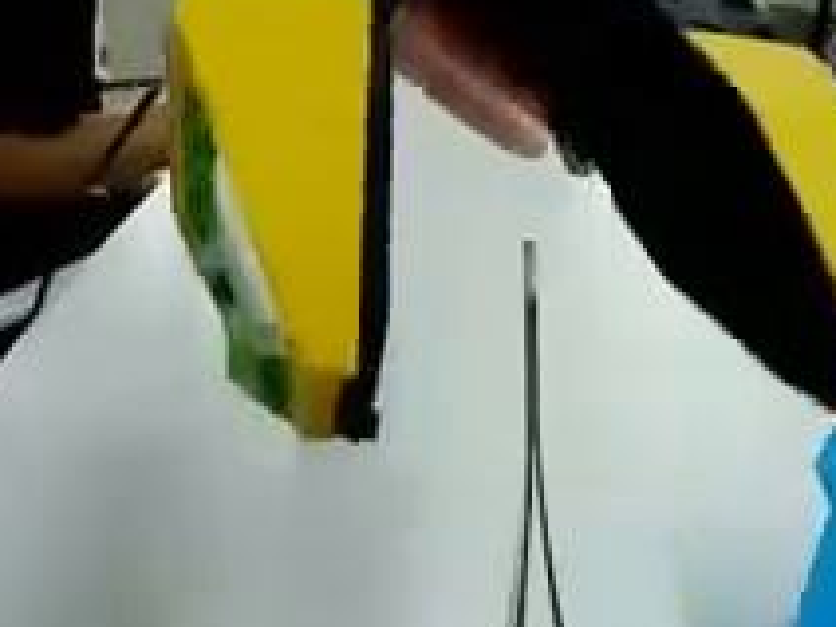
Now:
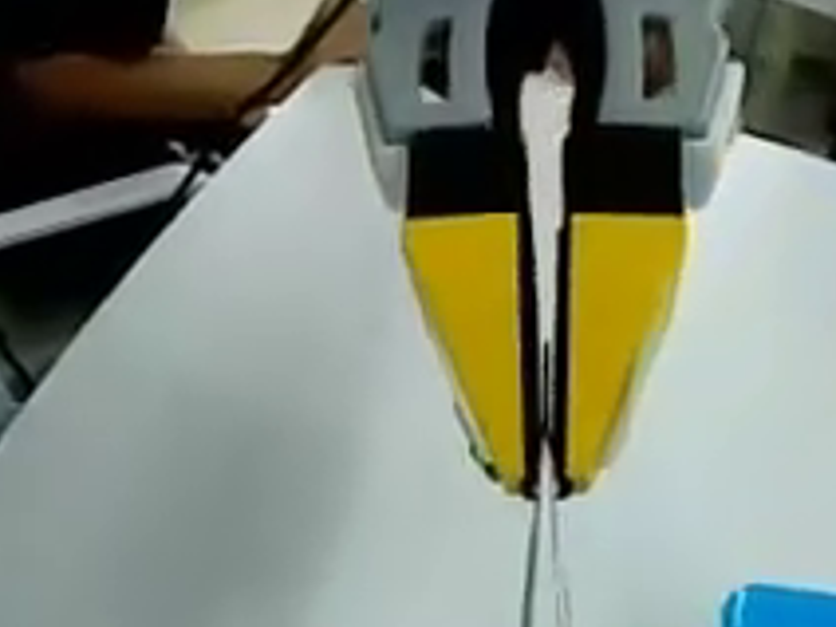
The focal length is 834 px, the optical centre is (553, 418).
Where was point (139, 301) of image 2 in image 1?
[70, 320]
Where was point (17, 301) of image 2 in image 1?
out of view
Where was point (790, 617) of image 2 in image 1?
out of view
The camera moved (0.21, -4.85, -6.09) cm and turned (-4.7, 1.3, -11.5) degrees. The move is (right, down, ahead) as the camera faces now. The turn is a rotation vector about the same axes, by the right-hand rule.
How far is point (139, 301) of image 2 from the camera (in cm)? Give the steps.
In image 1: (70, 320)
Lens distortion: too large to triangulate
Depth by eye ~ 34.7 cm
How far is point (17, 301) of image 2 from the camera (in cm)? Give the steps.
In image 1: out of view, so can't triangulate
Depth by eye ~ 60.4 cm
